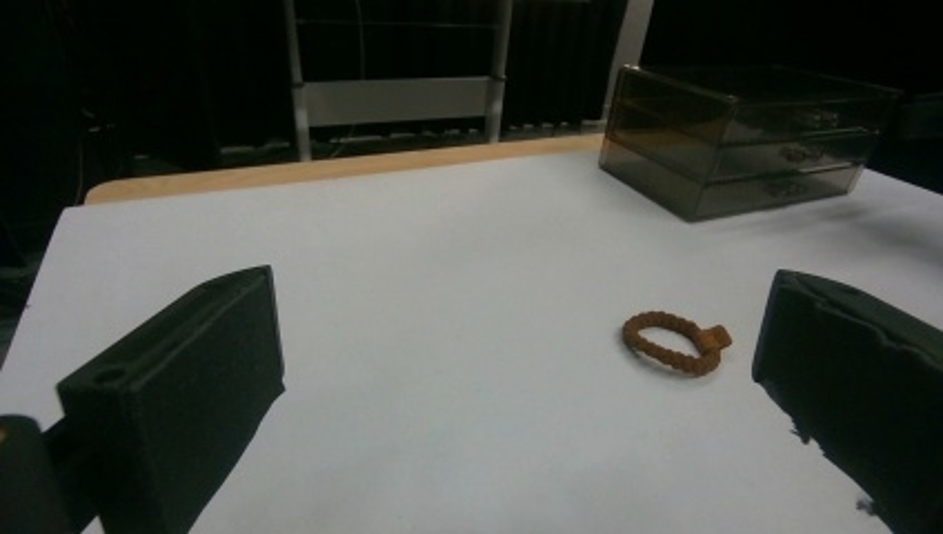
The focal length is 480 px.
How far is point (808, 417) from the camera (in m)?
0.077
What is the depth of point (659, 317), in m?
0.290
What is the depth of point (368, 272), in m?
0.319
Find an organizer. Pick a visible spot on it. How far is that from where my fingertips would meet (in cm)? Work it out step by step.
Where the fingertips would meet: at (512, 299), depth ≈ 11.4 cm
Organizer: at (735, 139), depth ≈ 38.4 cm
Forward = object depth - fingertip depth = 38.4 - 11.4 = 27.0 cm
Right of the fingertips ≈ 20.1 cm
Down from the fingertips ≈ -11.0 cm
Total distance = √(forward² + right² + down²) = √(27.0² + 20.1² + (-11.0)²) = 35.4 cm
